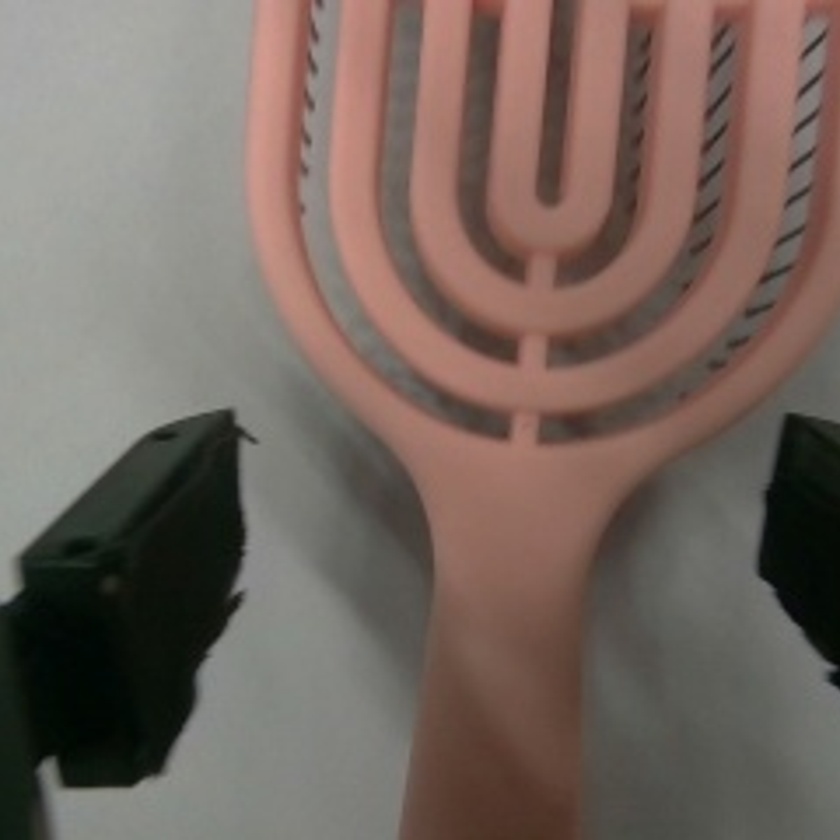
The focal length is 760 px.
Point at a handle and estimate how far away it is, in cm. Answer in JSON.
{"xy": [495, 747], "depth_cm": 9.7}
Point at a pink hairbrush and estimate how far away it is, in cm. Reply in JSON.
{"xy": [565, 190], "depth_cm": 9.0}
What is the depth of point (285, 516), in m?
0.122
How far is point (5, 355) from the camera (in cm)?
12.5
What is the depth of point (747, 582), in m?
0.119
